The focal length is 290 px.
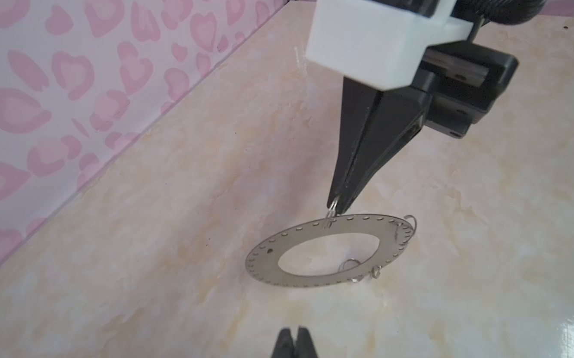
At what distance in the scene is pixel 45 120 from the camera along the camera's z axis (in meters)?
0.442

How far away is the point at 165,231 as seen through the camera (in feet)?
1.279

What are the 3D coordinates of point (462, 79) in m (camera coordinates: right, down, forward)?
(0.088, -0.047, 0.143)

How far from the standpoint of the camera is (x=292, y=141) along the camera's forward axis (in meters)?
0.440

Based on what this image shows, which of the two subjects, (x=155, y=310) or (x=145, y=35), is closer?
(x=155, y=310)

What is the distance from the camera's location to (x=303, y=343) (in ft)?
0.278

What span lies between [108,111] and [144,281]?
1.008 ft

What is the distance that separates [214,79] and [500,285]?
562mm

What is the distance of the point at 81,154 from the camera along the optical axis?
0.494 meters

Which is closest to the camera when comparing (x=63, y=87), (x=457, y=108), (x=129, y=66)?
(x=457, y=108)

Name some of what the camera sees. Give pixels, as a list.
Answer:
- key ring [263,261]

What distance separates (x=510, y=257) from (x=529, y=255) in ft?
0.057

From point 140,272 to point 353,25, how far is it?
371 mm

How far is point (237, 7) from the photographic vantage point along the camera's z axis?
2.204 ft

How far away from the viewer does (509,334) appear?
24.4 centimetres

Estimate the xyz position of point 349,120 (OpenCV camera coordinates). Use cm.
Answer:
(3.5, -3.1, 16.3)

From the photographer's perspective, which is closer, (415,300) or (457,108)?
(457,108)

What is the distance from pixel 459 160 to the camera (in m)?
0.358
